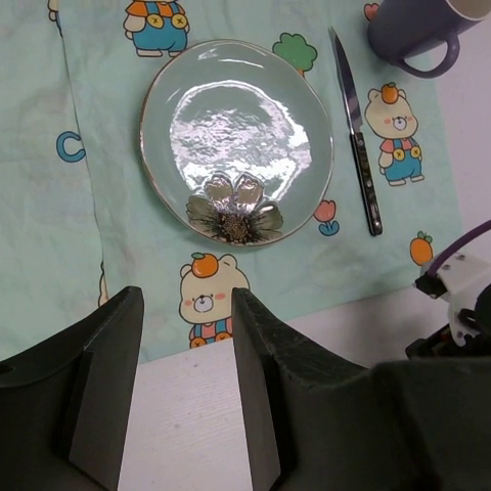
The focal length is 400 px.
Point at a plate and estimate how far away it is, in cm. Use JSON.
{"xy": [236, 145], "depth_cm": 39.2}
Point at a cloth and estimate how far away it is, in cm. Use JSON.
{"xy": [11, 234], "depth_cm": 32.6}
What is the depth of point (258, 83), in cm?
40.2
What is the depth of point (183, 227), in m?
0.372
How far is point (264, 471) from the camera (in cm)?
7.7
